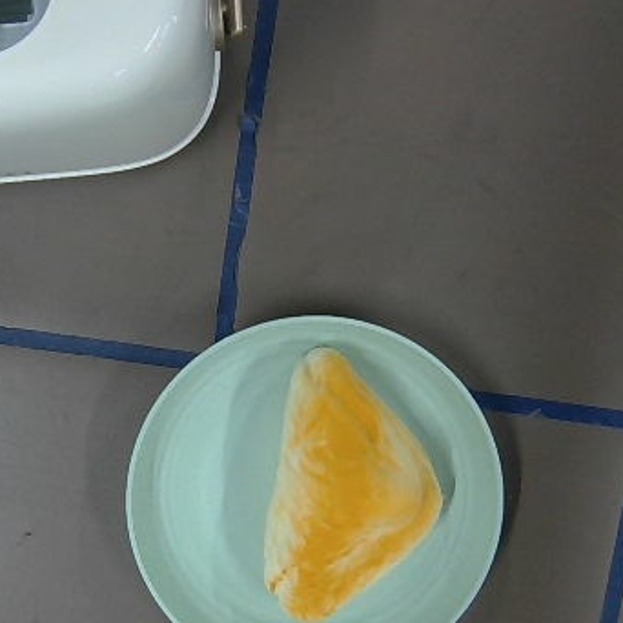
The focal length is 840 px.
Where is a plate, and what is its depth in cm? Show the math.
Pixel: (203, 470)
Endpoints: (128, 500), (501, 500)
Apparent span = 501 − 128 = 373 px
Actual span ≈ 20.1 cm
Depth = focal length × actual span / apparent span = 840 × 20.1 / 373 = 45.3 cm
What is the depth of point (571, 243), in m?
0.46
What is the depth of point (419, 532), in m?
0.44
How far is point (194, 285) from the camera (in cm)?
46.1
